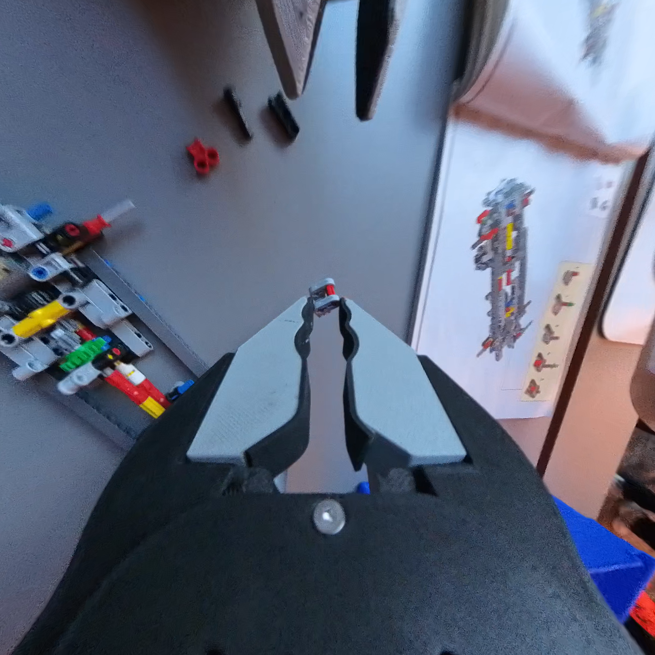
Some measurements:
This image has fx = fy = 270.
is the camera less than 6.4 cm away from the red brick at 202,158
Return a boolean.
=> False
